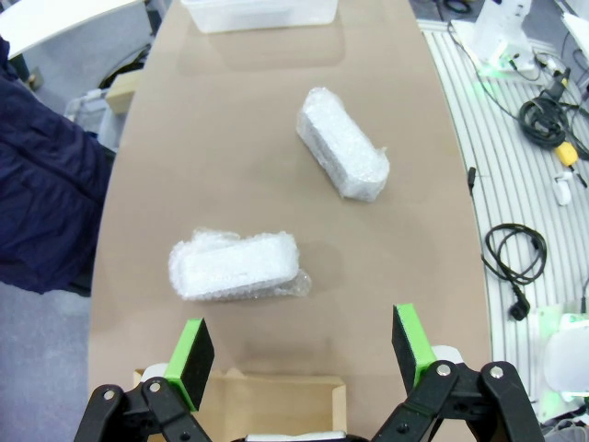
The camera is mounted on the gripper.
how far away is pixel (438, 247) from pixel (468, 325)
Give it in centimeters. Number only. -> 12.3
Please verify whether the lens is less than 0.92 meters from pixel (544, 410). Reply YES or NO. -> YES
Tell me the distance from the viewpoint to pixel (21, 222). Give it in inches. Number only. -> 17.1
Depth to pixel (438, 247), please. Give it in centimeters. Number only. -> 45.6
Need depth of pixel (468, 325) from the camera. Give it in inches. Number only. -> 16.4
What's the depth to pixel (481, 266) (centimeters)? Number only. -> 44.3
